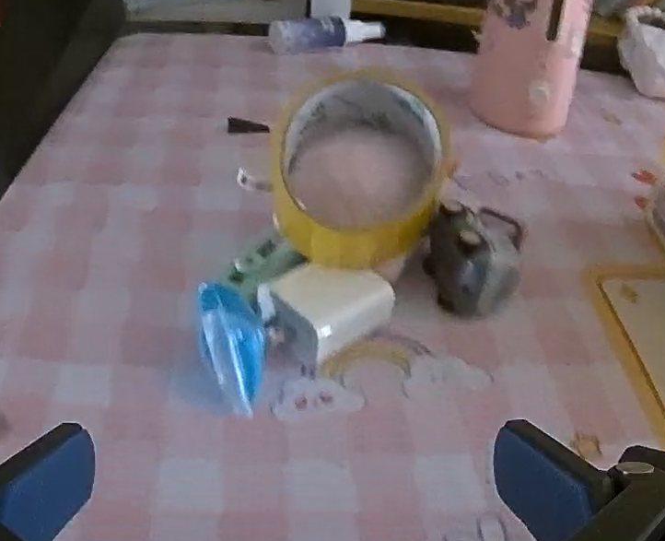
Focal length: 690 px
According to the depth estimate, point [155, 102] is 52 cm from the camera.
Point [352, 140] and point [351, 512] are 18 cm apart.
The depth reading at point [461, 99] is 58 cm.
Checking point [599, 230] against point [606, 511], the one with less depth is point [606, 511].
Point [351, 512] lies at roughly 25 cm from the camera.
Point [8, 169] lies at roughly 43 cm from the camera.
